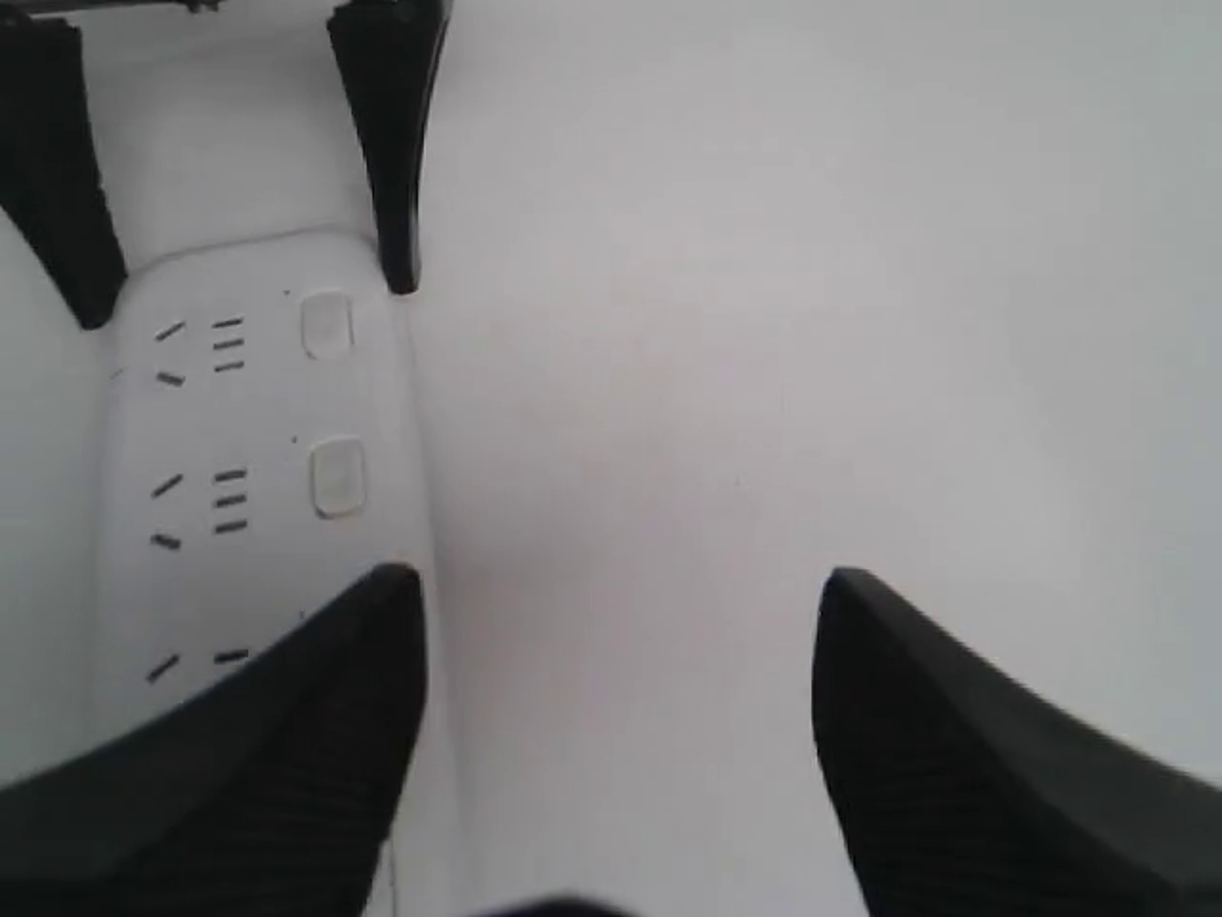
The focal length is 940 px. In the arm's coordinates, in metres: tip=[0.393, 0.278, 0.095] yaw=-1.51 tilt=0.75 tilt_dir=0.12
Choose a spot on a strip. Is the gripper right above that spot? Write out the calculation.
Strip: pixel (231, 476)
Spot straight below the gripper: (628, 737)
Offset right in the image ≈ -0.092 m
Offset up in the image ≈ 0.056 m
Image right, in the arm's axes = (cos(yaw), sin(yaw)) = (cos(-1.51), sin(-1.51)) = (0.061, -0.998)
Image up, in the arm's axes = (-sin(yaw), cos(yaw)) = (0.998, 0.061)
Move = offset right * image right + offset up * image up = -0.092 * (0.061, -0.998) + 0.056 * (0.998, 0.061) = (0.050, 0.095) m
Target = tip + move = (0.393, 0.278) + (0.050, 0.095) = (0.443, 0.373) m
Distance to move = sqrt(0.050^2 + 0.095^2) = 0.107 m
Lined up (within 0.02 m)? 0.107 >= 0.02, so no
